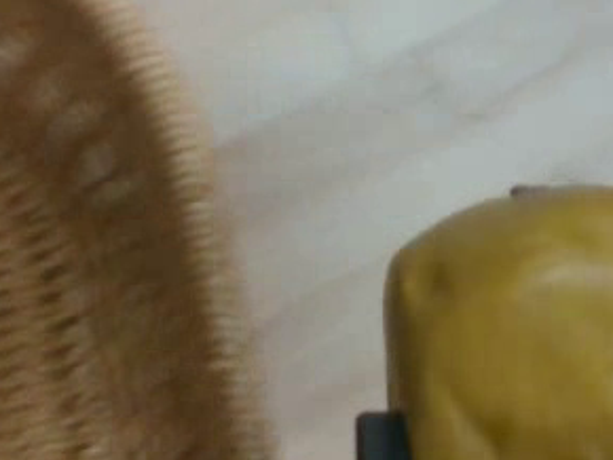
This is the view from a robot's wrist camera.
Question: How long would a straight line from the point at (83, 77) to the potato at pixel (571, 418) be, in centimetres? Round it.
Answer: 17 cm or so.

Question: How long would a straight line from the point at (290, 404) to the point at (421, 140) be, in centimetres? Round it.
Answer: 8 cm or so.

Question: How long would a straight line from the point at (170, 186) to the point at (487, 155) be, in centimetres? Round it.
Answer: 11 cm or so.

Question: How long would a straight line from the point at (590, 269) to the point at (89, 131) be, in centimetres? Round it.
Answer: 17 cm or so.

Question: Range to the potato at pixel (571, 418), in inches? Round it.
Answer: About 6 in.

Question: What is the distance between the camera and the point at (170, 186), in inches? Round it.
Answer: I'd estimate 11 in.

